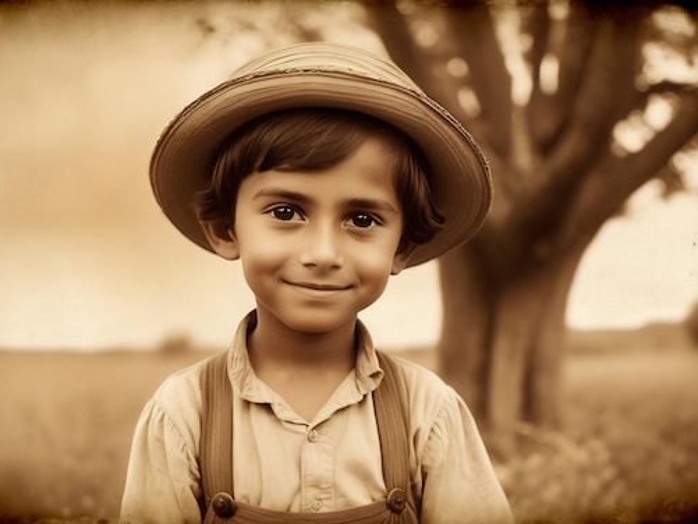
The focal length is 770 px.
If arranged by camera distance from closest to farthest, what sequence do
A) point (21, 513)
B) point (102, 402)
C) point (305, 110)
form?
1. point (305, 110)
2. point (21, 513)
3. point (102, 402)

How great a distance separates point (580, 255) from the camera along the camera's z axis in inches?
172

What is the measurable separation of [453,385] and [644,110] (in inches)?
74.5

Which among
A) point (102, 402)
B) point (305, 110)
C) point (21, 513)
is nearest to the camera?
point (305, 110)

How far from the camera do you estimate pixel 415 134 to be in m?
1.86

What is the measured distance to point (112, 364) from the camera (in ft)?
14.2

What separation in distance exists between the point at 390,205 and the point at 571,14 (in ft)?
9.56

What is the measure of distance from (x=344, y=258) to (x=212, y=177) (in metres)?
0.45

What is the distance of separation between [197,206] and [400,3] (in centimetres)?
233

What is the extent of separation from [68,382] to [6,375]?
34 cm

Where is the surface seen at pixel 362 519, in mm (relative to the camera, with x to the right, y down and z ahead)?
(33, 610, 1834)

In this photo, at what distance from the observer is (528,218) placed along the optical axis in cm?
424

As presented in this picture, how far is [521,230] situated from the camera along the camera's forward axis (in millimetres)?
4249

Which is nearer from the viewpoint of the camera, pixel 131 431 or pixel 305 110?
pixel 305 110

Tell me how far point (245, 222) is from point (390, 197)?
0.35 metres

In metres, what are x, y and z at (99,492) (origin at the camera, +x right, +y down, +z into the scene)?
(-1.33, 1.23, 4.10)

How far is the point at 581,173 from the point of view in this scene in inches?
166

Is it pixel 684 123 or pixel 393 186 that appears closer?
pixel 393 186

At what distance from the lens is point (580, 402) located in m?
4.83

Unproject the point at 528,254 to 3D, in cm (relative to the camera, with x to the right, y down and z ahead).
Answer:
(100, -4, 431)

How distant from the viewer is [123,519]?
1.93 meters

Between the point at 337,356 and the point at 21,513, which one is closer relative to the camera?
the point at 337,356

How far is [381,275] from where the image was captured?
1.84 metres
